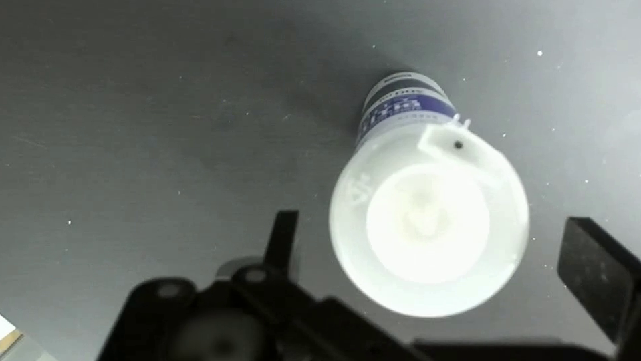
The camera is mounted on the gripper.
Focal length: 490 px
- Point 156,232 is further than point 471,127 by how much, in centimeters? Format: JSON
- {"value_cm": 6.4}
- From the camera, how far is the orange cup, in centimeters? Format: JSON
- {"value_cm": null}
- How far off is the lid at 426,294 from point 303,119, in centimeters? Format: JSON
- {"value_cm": 21.3}
